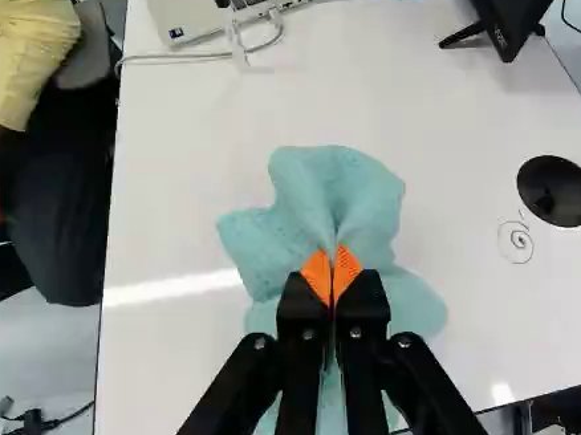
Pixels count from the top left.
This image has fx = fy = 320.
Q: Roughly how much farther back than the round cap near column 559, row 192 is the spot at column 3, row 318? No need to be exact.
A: About 0.87 metres.
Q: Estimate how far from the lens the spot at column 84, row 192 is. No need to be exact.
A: About 0.64 metres.
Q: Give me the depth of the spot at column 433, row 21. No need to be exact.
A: About 0.44 metres.
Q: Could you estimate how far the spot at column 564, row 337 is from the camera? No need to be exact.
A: About 0.28 metres.
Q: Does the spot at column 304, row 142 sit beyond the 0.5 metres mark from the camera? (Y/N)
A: N.
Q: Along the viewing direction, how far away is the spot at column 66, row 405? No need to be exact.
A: About 1.07 metres.
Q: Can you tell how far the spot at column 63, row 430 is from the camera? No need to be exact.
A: About 1.05 metres.
